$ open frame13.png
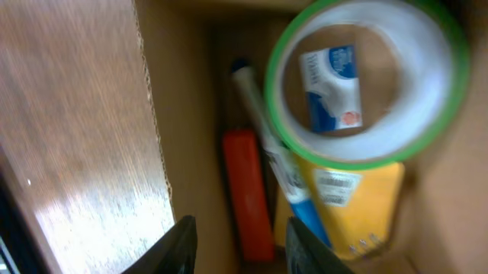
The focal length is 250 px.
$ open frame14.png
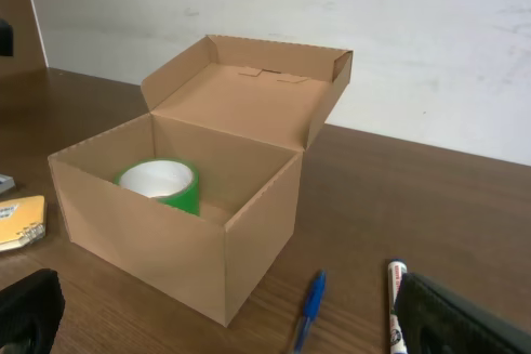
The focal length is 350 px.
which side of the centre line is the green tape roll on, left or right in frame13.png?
Right
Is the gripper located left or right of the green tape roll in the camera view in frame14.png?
Right
